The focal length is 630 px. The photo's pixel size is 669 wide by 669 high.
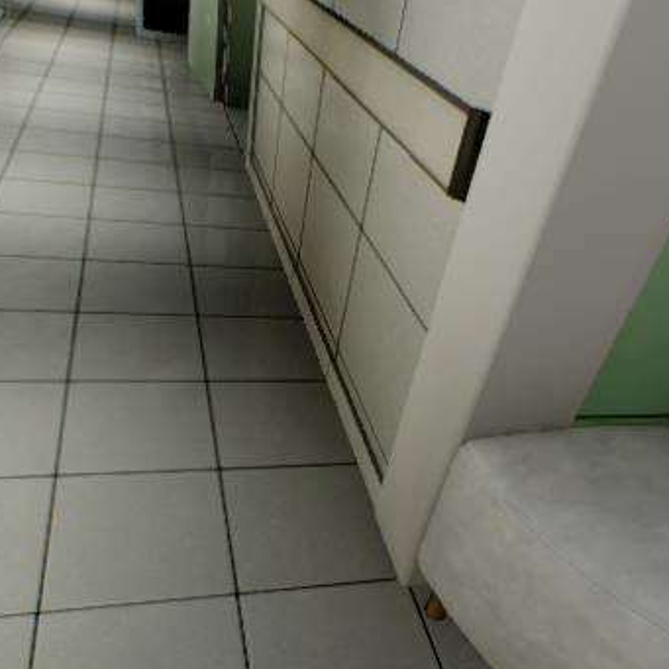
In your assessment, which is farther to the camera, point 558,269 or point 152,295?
point 152,295

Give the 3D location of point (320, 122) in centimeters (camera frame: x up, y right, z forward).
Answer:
(86, -6, 283)

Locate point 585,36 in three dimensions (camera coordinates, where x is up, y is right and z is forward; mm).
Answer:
(468, 406, 1111)

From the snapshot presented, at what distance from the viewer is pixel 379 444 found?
79.9 inches

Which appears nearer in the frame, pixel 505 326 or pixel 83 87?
pixel 505 326

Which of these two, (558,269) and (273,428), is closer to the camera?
(558,269)

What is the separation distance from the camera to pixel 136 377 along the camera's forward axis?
7.85ft

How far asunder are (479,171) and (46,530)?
4.81 ft

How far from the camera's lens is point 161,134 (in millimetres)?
5046

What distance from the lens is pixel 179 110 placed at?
18.7 ft

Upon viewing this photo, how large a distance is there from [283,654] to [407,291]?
41.5 inches

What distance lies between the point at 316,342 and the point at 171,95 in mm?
4203

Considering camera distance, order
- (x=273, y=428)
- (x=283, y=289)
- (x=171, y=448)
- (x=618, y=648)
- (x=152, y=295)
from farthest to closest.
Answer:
(x=283, y=289)
(x=152, y=295)
(x=273, y=428)
(x=171, y=448)
(x=618, y=648)

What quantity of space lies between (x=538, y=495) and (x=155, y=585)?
3.37 ft

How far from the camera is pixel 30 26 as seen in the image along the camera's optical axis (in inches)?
298

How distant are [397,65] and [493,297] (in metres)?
0.83

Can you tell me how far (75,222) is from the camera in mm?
3472

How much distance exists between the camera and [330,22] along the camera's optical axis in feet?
8.23

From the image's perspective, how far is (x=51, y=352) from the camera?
2.44 metres

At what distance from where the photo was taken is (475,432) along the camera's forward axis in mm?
1457

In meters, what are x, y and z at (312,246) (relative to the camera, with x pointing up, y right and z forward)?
(0.37, -0.10, 2.92)

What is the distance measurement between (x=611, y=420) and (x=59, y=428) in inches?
67.1

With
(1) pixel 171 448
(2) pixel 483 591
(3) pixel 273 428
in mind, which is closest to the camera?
(2) pixel 483 591
